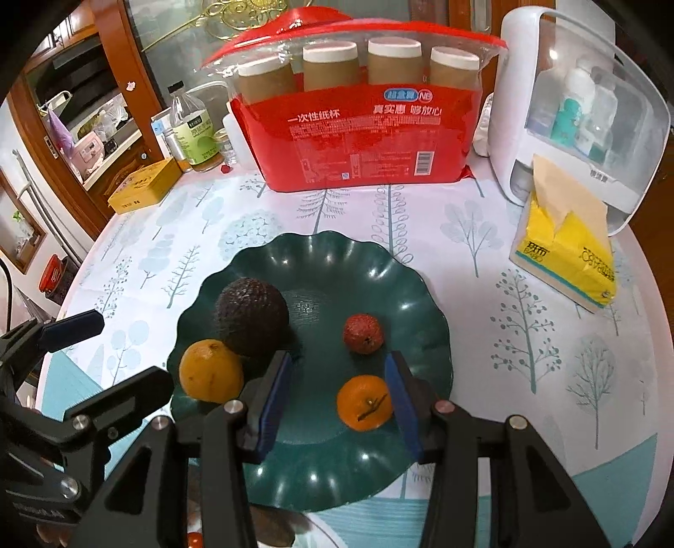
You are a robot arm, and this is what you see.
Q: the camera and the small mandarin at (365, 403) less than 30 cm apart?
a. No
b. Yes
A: b
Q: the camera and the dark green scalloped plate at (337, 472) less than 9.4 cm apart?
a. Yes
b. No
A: b
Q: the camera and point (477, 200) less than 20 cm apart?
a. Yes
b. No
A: b
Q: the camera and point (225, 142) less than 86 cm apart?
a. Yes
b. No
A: a
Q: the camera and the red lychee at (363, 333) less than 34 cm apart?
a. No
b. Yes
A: b
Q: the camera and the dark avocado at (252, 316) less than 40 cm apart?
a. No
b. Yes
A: b
